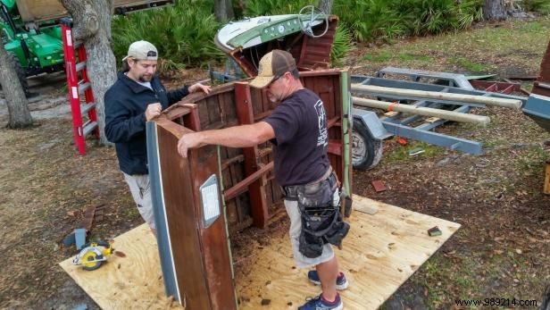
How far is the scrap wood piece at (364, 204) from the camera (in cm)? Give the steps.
Opposite edges: (352, 202), (378, 210)
Actual size: about 31.7 cm
Apparent size = sqrt((378 - 352)^2 + (210 - 202)^2) = 27 px
Focal length: about 450 px
Distance from the camera = focal length * actual size / apparent size = 450 * 31.7 / 27 = 528.3 cm
